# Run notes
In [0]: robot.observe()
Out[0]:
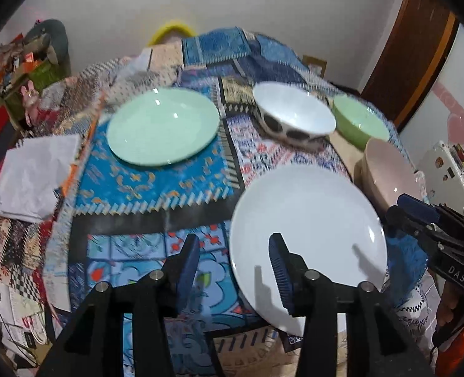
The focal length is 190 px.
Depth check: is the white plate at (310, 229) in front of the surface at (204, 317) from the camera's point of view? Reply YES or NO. NO
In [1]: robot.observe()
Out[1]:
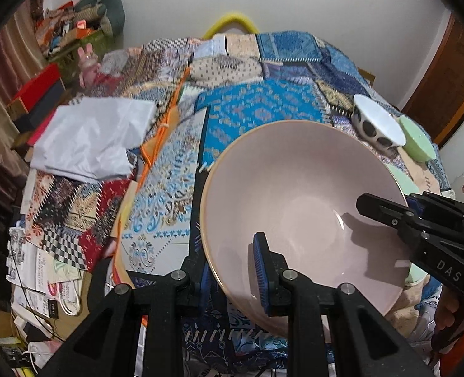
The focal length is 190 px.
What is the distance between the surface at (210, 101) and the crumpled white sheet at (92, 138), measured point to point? 38.6 cm
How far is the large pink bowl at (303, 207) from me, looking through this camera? 15.7 cm
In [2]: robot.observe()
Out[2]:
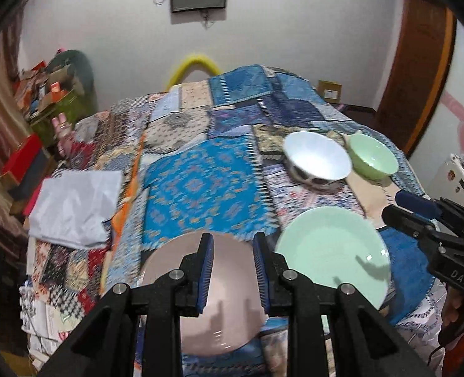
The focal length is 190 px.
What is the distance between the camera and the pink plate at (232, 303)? 20.0 cm
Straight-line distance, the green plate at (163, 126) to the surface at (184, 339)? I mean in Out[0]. 28.8 cm
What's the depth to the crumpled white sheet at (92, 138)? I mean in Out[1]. 43.4 cm
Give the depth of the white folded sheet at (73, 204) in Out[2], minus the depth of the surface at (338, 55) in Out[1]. -10.9 cm
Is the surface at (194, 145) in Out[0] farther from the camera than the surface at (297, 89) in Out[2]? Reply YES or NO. NO
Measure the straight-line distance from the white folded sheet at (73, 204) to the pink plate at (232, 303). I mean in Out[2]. 62.1 cm
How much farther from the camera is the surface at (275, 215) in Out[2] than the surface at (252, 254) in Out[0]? 13.2 cm
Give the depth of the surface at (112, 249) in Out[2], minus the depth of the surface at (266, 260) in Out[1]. 28.5 cm
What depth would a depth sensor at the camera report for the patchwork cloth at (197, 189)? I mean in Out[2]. 35.2 cm
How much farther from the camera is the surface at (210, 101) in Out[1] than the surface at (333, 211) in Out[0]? 10.6 cm
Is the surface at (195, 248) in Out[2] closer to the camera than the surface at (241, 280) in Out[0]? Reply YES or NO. NO
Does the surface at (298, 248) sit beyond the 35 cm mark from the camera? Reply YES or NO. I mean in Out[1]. NO
